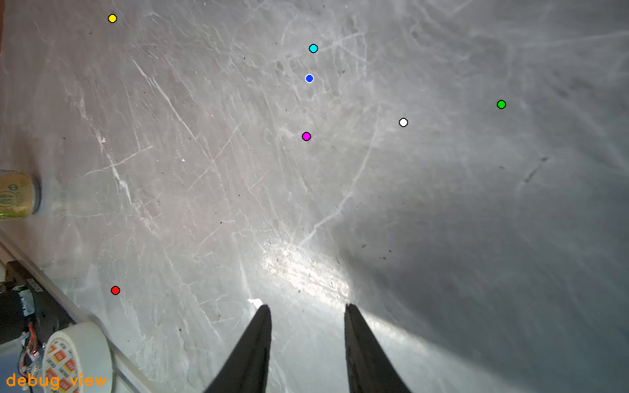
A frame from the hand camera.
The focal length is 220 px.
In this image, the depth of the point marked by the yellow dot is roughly 24 centimetres.
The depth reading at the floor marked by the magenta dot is 14 centimetres.
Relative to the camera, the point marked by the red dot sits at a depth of 24 centimetres.
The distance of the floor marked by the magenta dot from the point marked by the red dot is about 26 centimetres.
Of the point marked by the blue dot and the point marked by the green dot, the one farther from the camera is the point marked by the blue dot.
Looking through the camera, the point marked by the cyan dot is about 14 centimetres away.
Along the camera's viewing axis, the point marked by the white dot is 12 centimetres out.
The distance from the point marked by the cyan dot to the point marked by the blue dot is 2 centimetres.
